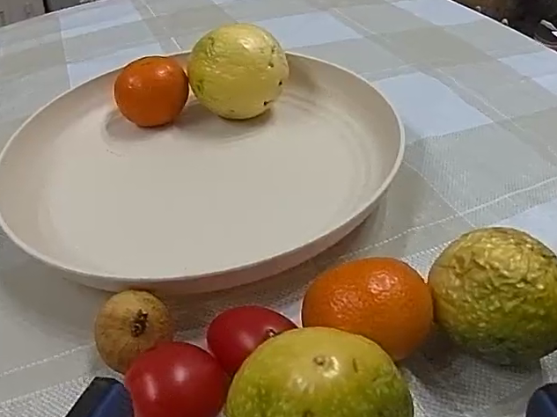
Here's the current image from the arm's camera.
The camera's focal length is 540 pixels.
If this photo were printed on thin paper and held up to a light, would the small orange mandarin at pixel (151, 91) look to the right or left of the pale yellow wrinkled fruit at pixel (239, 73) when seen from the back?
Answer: Right
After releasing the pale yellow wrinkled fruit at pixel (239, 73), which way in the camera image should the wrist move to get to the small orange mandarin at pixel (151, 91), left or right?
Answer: Left
